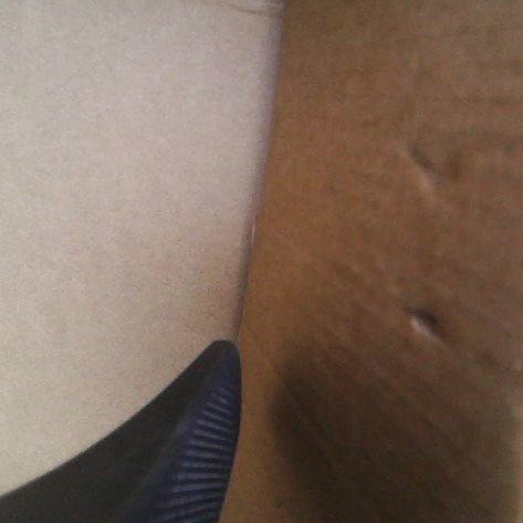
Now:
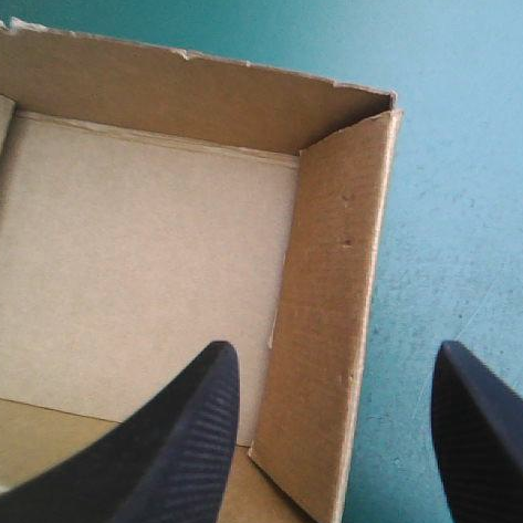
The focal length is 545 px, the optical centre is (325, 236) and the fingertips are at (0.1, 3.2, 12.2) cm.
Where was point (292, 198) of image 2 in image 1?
[265, 72]
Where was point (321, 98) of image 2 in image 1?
out of view
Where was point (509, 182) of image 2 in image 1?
out of view
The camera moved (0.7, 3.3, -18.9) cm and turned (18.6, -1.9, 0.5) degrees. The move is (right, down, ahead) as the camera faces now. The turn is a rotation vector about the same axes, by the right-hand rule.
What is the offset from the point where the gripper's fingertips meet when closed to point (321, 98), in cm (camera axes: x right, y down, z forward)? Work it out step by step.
In image 1: out of view, so can't triangulate
Estimated depth ≈ 25.3 cm
Right of the camera = (x − centre x) × depth / focal length = (321 − 325) × 25.3 / 545 = -0.2 cm
Down from the camera = (y − centre y) × depth / focal length = (98 − 236) × 25.3 / 545 = -6.4 cm
From the fingertips = (right, down, depth) − fingertips = (-0.2, -6.4, 25.3) − (0.1, 3.2, 12.2) = (-0.3, -9.6, 13.1) cm
Between the fingers? no
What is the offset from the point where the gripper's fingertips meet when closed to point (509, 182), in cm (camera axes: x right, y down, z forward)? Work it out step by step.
In image 1: out of view, so can't triangulate
Estimated depth ≈ 34.0 cm
Right of the camera = (x − centre x) × depth / focal length = (509 − 325) × 34.0 / 545 = 11.5 cm
Down from the camera = (y − centre y) × depth / focal length = (182 − 236) × 34.0 / 545 = -3.4 cm
From the fingertips = (right, down, depth) − fingertips = (11.5, -3.4, 34.0) − (0.1, 3.2, 12.2) = (11.4, -6.6, 21.8) cm
Between the fingers? no
